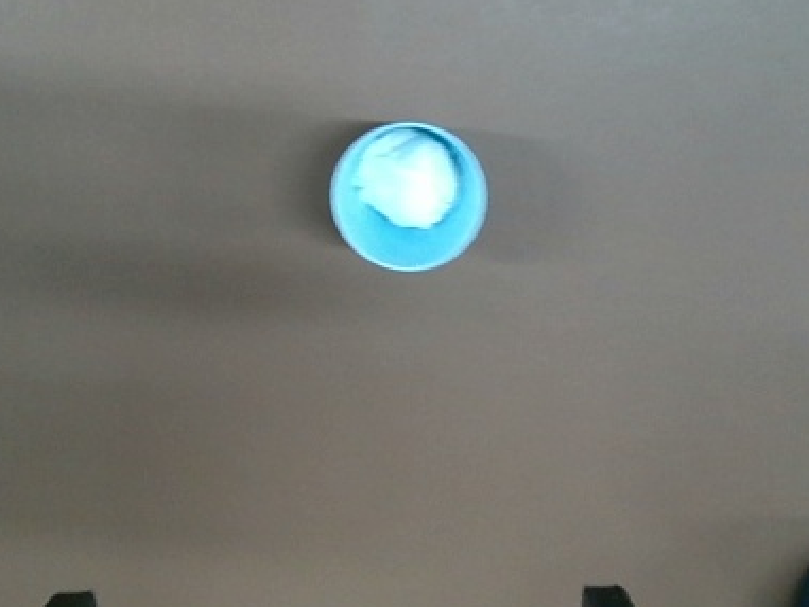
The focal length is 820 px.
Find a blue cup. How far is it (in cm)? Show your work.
Position in the image: (404, 249)
Opposite edges: (330, 197), (487, 197)
Apparent size = 487 − 330 = 157 px
True size ≈ 8.6 cm
Distance = focal length × true size / apparent size = 820 × 8.6 / 157 = 44.9 cm
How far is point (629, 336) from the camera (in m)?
0.523
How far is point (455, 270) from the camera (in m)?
0.513
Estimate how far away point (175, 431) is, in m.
0.554
